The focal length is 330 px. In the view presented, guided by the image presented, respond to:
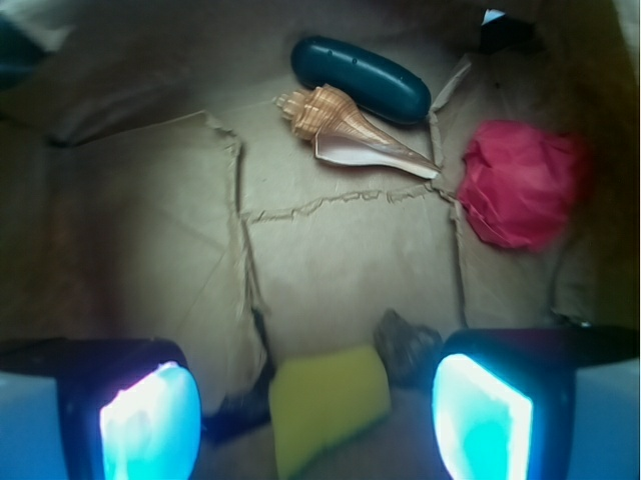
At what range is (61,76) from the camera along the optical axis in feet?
0.413

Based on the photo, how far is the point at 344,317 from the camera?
0.169 metres

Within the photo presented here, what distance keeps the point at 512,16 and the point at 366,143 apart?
2.98 inches

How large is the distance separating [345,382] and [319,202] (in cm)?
8.9

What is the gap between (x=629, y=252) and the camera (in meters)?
0.124

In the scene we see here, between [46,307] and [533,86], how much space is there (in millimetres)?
267

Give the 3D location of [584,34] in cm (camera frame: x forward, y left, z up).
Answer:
(10.3, -9.9, 7.5)

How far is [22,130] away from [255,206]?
0.362ft

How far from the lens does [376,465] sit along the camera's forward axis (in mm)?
162

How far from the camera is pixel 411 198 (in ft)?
0.558

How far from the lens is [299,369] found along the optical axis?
157 mm

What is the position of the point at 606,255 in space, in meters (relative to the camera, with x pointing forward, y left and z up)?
(0.140, -0.138, -0.005)

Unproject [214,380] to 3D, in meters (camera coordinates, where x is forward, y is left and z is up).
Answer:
(0.165, 0.046, -0.069)

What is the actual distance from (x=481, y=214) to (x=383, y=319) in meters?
0.070

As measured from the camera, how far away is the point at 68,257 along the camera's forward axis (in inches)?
6.47

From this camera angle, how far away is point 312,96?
5.70 inches

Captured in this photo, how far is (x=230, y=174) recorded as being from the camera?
16.6 centimetres

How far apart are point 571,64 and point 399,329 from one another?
0.454 ft
